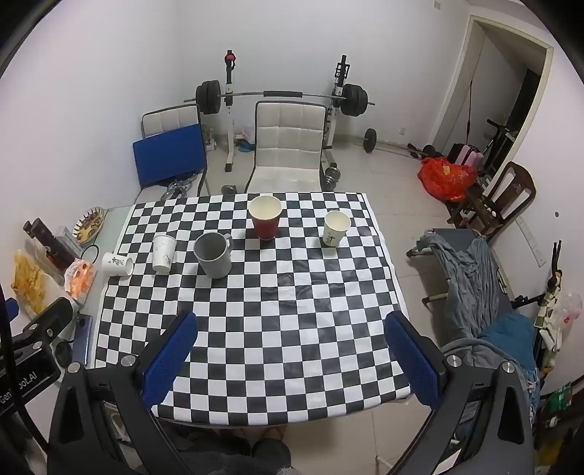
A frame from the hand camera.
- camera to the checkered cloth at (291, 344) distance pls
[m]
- 0.502 m.
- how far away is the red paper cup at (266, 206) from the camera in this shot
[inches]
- The red paper cup at (266, 206) sits about 23.4 in away.
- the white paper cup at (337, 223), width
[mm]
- That'd be about 65 mm.
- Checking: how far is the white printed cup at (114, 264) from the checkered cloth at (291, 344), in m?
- It's about 0.546 m.
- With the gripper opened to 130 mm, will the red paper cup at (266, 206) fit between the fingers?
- Yes.
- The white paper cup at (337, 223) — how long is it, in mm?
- I'd guess 106 mm.
